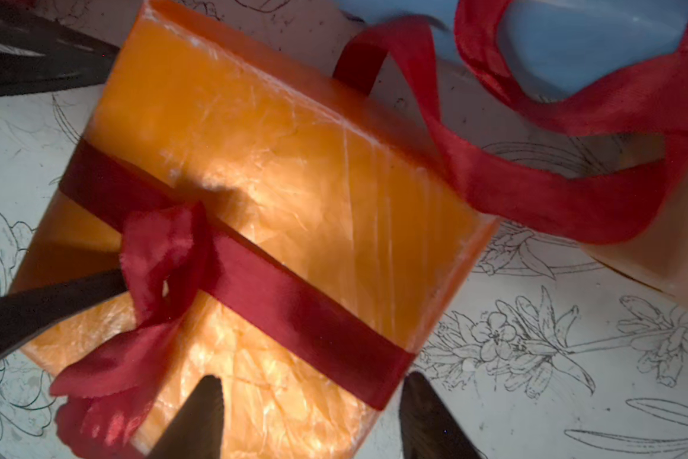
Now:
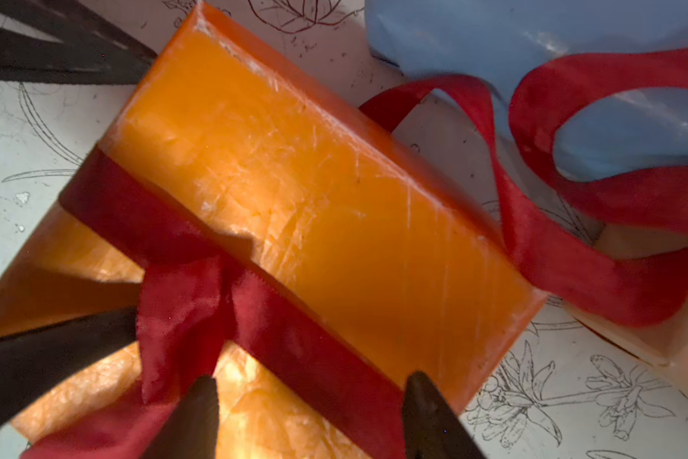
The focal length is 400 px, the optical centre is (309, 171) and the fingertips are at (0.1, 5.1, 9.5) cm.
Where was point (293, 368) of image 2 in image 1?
[258, 308]
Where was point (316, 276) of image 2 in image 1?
[268, 222]
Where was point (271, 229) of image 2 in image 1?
[227, 185]
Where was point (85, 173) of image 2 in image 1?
[74, 160]
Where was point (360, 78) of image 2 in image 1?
[338, 42]
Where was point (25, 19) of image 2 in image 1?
[2, 40]
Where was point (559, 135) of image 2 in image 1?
[510, 53]
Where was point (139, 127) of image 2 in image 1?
[110, 113]
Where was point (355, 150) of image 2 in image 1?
[291, 103]
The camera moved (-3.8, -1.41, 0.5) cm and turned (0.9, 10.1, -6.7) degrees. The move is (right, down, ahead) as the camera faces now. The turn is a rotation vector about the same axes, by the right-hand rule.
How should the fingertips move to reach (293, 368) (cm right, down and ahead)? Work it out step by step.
Same point in image 1: (258, 308)
Lens distortion: small
Without the rotation = (258, 308) rotated by (-0.9, -10.1, 6.7) degrees = (166, 310)
Shift in x = 166 − 293 = -127 px
Pixels from centre = 166 − 309 = -143 px
Depth = (focal length × move right − pixels from centre × move ahead) ÷ shift = (400 × (-3.8) − (-143) × 0.5) ÷ (-127) = (-1520 − (-71.5)) ÷ (-127) = -1448.5 ÷ (-127) = 11.4 cm
Right of the camera ≈ -0.5 cm
Down from the camera ≈ 5.2 cm
Offset = (right, down, depth) − fingertips = (-0.5, 5.2, 11.4) − (0.1, 5.1, 9.5) = (-0.6, 0.1, 1.9) cm
Is that point where the fingertips would close? no
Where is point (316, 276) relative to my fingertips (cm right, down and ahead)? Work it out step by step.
Same point in image 1: (268, 222)
Lens distortion: small
Without the rotation = (268, 222) rotated by (-0.9, -10.1, 6.7) degrees = (188, 221)
Shift in x = 188 − 316 = -128 px
Pixels from centre = 188 − 309 = -121 px
Depth = (focal length × move right − pixels from centre × move ahead) ÷ shift = (400 × (-3.8) − (-121) × 0.5) ÷ (-128) = (-1520 − (-60.5)) ÷ (-128) = -1459.5 ÷ (-128) = 11.4 cm
Right of the camera ≈ 0.2 cm
Down from the camera ≈ 2.8 cm
Offset = (right, down, depth) − fingertips = (0.2, 2.8, 11.4) − (0.1, 5.1, 9.5) = (0.1, -2.3, 1.9) cm
Is that point where the fingertips would close? no
